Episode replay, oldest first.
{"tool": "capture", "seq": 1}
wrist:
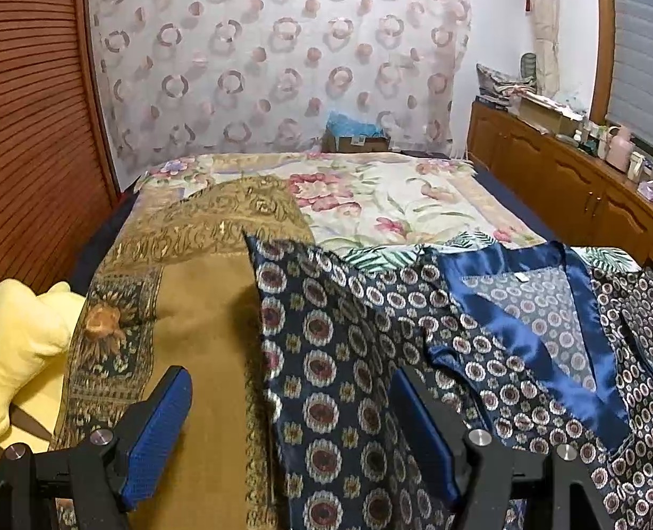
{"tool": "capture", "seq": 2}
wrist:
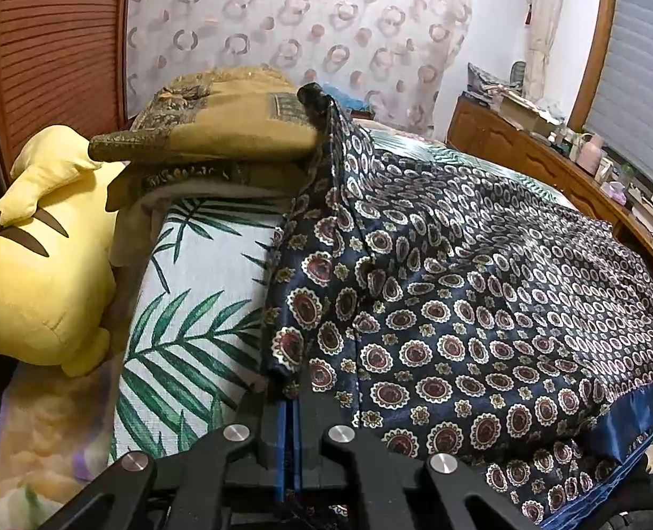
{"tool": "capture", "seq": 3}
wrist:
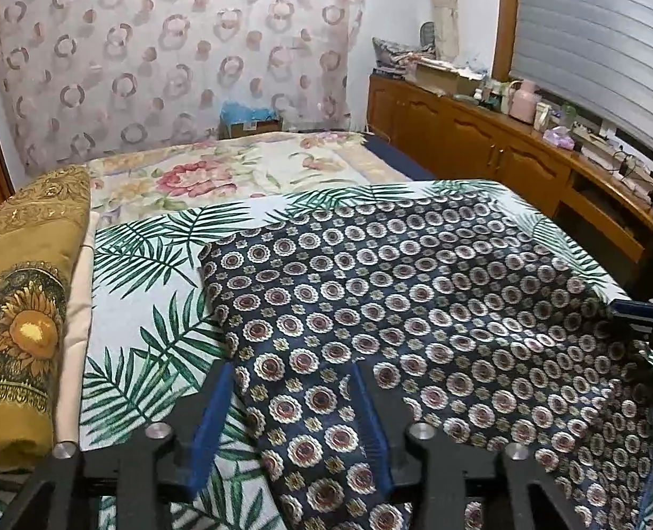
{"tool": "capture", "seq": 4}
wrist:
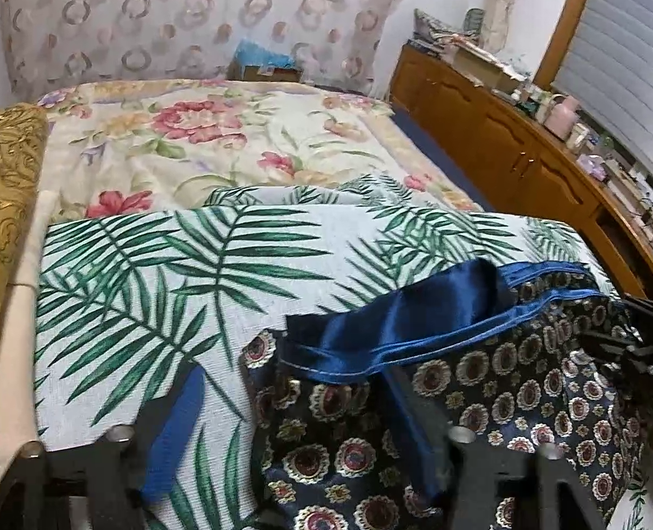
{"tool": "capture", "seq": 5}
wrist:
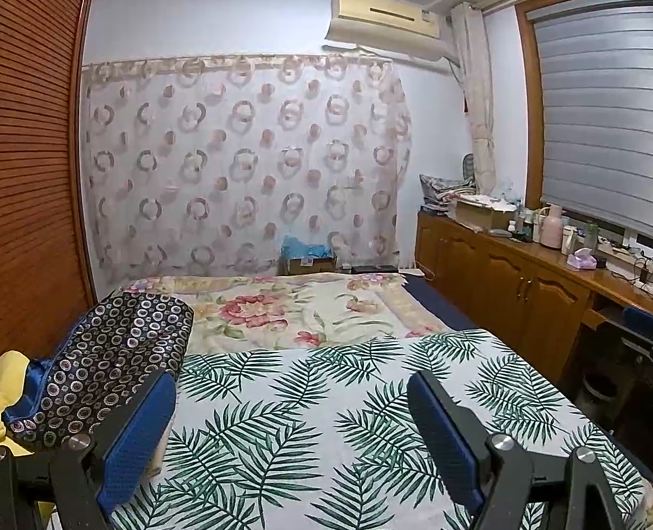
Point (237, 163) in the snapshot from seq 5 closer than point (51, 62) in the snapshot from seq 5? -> No
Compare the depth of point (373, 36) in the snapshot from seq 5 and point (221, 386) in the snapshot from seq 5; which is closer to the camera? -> That would be point (221, 386) in the snapshot from seq 5.
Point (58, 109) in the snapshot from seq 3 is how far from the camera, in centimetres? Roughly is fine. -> Close to 122 cm.
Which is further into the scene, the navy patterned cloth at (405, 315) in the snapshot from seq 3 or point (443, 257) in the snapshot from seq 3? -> It's point (443, 257) in the snapshot from seq 3.
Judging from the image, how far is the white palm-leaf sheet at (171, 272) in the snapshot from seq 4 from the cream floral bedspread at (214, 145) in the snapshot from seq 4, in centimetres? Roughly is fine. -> I get 66 cm.
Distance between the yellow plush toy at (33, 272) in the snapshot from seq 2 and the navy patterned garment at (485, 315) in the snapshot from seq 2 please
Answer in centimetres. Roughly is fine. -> About 39 cm.
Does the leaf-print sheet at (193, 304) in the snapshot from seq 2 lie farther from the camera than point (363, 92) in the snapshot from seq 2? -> No
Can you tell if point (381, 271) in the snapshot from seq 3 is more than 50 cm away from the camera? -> No
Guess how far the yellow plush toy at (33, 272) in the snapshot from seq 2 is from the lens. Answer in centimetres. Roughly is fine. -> About 23 cm.
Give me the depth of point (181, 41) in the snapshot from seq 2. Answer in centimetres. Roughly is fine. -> I'd say 150 cm.
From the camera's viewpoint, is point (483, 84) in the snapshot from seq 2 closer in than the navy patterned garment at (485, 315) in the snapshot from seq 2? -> No
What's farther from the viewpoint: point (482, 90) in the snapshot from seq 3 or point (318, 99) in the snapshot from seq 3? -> My answer is point (318, 99) in the snapshot from seq 3.
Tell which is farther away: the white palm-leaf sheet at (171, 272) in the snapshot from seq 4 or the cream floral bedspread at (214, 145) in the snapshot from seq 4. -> The cream floral bedspread is more distant.
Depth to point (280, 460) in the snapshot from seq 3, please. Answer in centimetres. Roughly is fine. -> Its depth is about 13 cm.
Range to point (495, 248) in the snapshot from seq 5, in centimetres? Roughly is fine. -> Point (495, 248) in the snapshot from seq 5 sits about 165 cm away.
